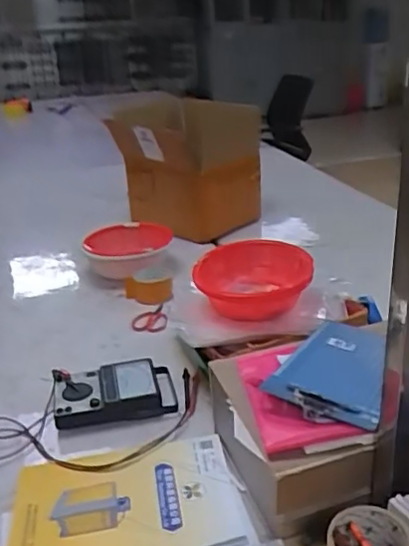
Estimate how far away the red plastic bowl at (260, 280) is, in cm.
107.6
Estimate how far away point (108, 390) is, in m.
0.971
